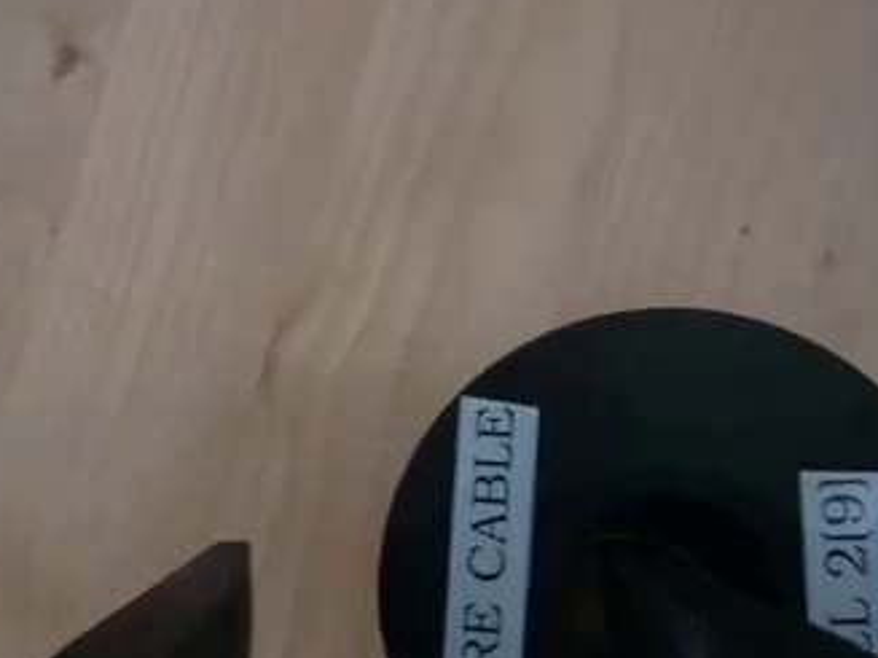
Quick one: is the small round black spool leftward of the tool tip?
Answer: No
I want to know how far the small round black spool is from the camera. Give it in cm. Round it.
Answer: 13cm
